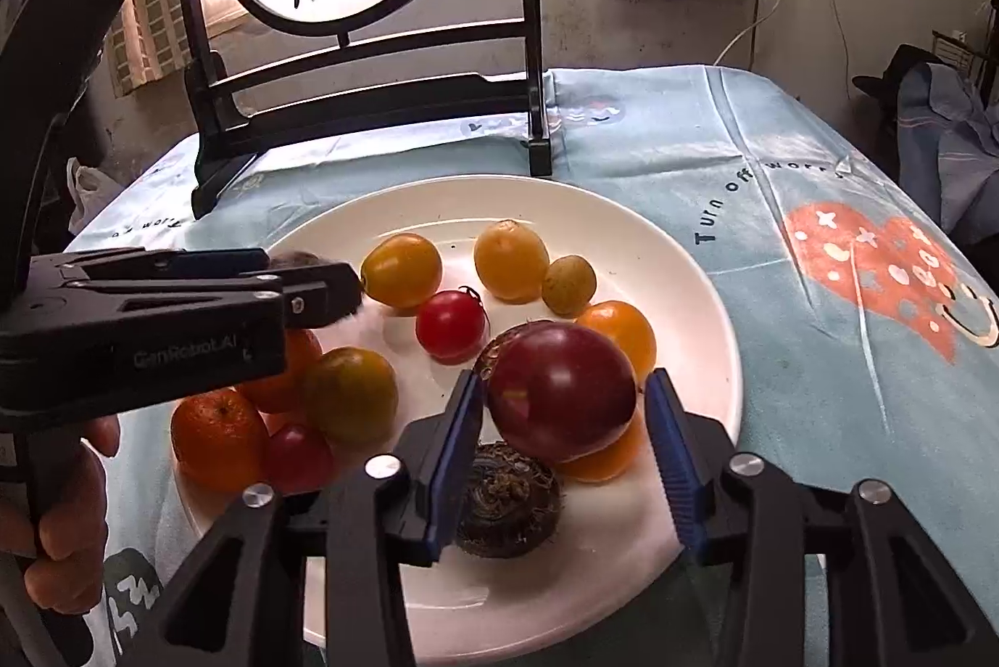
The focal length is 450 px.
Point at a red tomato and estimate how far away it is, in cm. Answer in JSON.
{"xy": [449, 323], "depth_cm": 18.9}
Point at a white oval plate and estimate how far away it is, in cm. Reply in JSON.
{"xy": [470, 608], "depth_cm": 11.3}
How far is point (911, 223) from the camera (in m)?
0.27
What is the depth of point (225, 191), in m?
0.35
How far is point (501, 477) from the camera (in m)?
0.13
